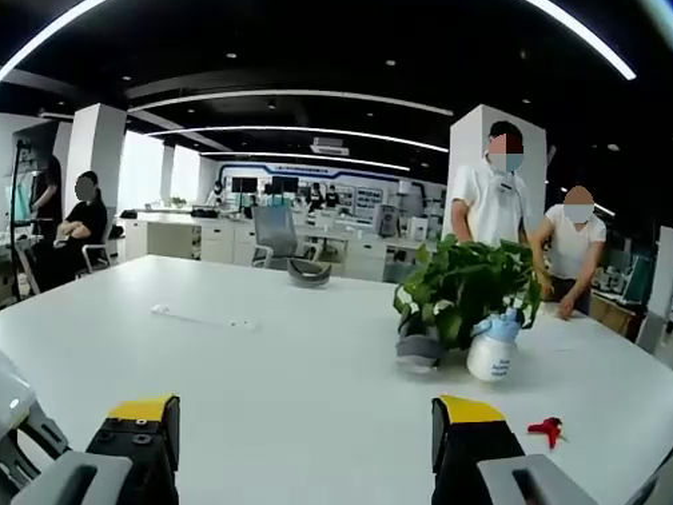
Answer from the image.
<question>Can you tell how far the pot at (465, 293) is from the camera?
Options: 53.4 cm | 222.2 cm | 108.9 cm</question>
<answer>53.4 cm</answer>
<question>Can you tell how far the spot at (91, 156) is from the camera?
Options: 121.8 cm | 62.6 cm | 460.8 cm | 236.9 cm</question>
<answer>236.9 cm</answer>
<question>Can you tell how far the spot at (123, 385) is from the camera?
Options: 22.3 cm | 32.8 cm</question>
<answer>32.8 cm</answer>
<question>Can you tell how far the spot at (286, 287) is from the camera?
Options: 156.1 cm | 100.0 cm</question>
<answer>100.0 cm</answer>
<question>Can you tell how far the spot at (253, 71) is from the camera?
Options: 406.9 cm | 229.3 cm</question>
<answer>229.3 cm</answer>
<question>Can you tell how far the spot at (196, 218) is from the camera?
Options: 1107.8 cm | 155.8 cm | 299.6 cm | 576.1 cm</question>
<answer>299.6 cm</answer>
